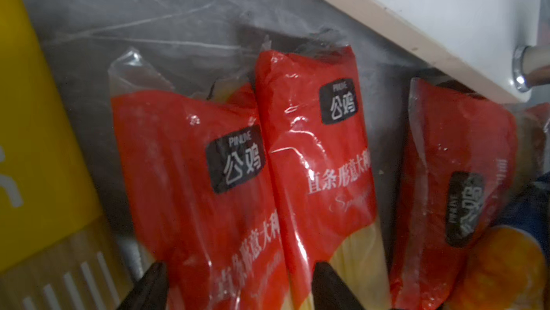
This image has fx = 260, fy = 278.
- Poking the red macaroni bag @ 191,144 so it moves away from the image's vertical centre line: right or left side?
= right
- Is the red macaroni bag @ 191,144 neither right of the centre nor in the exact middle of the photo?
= yes
